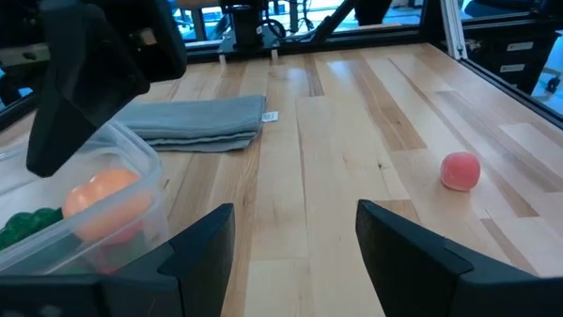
Input: Where should a text box go to avoid covering the orange ball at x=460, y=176, left or right?
Output: Left
Input: Suppose the orange ball was the goal and the gripper had been traveling to the left as the camera sees it. Has it stopped short or overshot?
Output: Overshot
